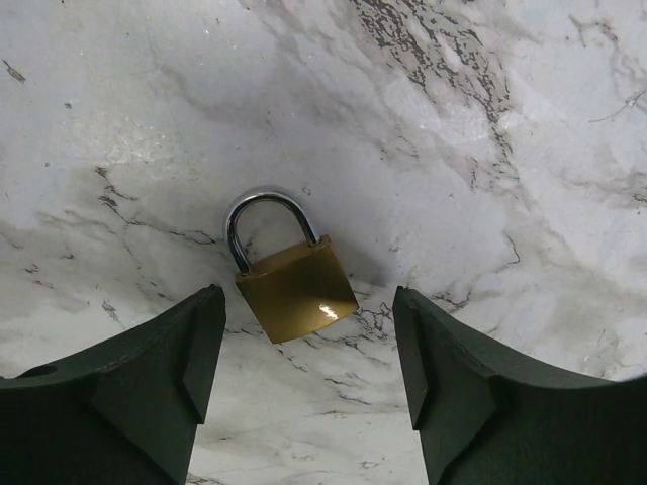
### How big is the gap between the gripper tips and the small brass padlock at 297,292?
I estimate 0.006 m.

